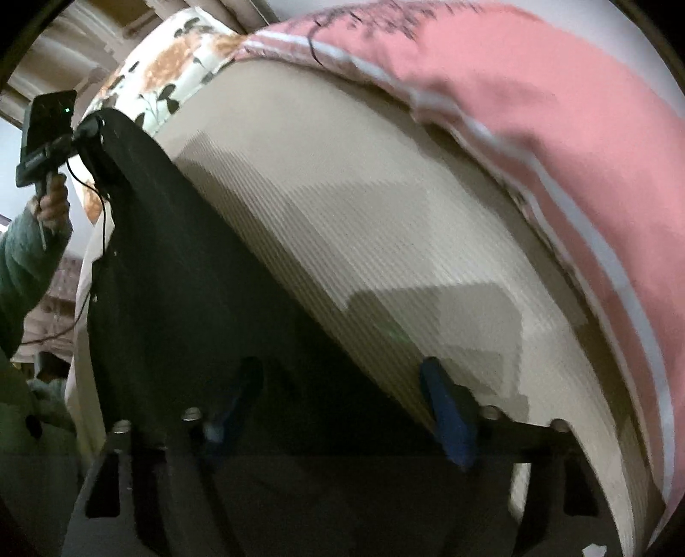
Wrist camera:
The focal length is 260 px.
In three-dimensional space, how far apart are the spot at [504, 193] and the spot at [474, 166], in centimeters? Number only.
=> 2.4
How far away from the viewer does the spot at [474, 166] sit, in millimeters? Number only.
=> 128
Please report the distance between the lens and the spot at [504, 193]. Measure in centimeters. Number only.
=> 11.9
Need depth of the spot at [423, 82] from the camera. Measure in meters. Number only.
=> 0.086
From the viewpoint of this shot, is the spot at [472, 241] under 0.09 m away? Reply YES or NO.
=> NO
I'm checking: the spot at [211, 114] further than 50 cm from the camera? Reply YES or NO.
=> NO
